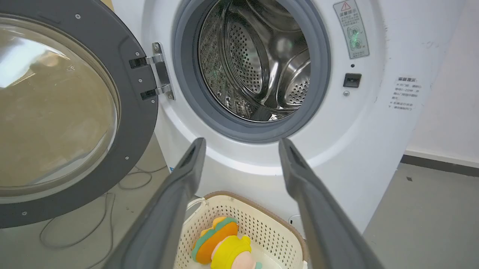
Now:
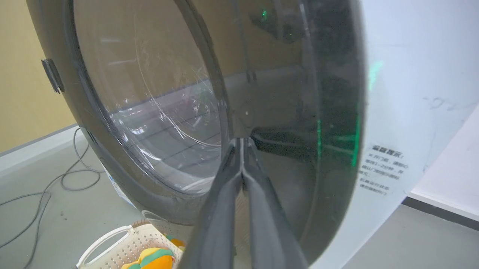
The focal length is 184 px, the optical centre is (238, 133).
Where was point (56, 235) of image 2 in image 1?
[128, 225]
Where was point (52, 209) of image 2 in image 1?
[118, 206]
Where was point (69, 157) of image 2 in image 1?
hidden
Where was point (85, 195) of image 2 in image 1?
[144, 191]
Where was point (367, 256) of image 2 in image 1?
[405, 213]
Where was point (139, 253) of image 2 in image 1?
[210, 222]
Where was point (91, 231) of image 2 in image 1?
hidden
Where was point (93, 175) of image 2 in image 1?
[146, 176]
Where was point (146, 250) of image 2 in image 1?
[216, 218]
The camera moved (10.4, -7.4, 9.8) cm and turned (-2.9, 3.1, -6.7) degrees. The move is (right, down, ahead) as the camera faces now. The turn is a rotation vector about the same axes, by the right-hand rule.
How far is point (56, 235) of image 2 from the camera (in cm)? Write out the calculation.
Match in image 1: (128, 225)
Lens distortion: too large to triangulate
Depth ~ 54.0 cm
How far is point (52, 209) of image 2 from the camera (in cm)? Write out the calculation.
Match in image 1: (118, 206)
Lens distortion: too large to triangulate
Depth ~ 61.1 cm
